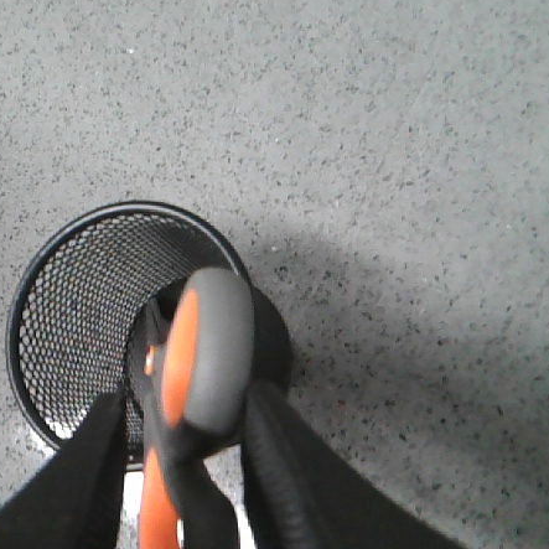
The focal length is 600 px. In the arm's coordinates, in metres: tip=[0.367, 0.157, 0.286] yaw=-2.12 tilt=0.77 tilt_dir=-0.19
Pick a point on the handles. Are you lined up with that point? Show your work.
Handles: pixel (212, 343)
Spot straight below the gripper: (189, 433)
Gap right in the picture ≈ 0.011 m
Gap up in the picture ≈ 0.013 m
Picture right, in the arm's axes = (cos(yaw), sin(yaw)) = (cos(-2.12), sin(-2.12)) = (-0.522, -0.853)
Picture up, in the arm's axes = (-sin(yaw), cos(yaw)) = (0.853, -0.522)
Move = gap right × picture right + gap up × picture up = 0.011 × (-0.522, -0.853) + 0.013 × (0.853, -0.522) = (0.005, -0.016) m
Target = tip + move = (0.367, 0.157) + (0.005, -0.016) = (0.372, 0.141) m
Distance to move = √(0.005² + (-0.016)²) = 0.017 m
Lined up (within 0.02 m)? 0.017 < 0.02, so yes
